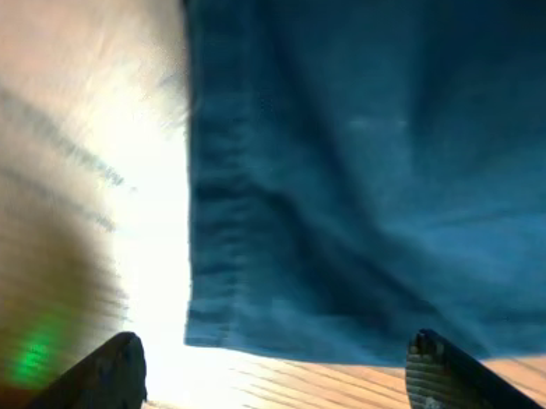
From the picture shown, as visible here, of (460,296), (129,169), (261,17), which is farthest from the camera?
(460,296)

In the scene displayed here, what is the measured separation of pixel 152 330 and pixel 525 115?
14.6 centimetres

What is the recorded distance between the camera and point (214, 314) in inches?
6.64

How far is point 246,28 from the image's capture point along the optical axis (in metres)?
0.119

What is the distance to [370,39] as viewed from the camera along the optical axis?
0.396 feet

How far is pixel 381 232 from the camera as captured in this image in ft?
0.497

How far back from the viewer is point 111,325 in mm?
171

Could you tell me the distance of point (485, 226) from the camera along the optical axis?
151 mm

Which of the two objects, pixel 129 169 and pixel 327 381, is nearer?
pixel 129 169

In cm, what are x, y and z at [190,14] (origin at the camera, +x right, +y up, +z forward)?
(-2.1, 4.9, 11.6)

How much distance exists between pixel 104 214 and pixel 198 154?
0.038 m

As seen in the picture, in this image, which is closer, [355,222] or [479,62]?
[479,62]

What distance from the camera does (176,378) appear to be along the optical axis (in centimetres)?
18.6

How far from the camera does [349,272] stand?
0.527 feet

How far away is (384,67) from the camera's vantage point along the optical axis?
4.90 inches

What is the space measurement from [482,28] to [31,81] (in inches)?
4.86

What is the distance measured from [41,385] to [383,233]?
0.151m

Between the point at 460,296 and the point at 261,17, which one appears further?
the point at 460,296

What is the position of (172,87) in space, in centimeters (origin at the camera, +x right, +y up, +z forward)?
(-2.8, 3.3, 12.6)

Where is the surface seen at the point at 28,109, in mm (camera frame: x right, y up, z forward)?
(-69, 27, 128)

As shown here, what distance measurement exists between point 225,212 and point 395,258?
0.061m

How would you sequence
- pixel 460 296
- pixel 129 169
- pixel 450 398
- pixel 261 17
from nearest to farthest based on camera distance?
pixel 450 398 < pixel 261 17 < pixel 129 169 < pixel 460 296

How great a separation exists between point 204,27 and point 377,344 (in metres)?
0.131
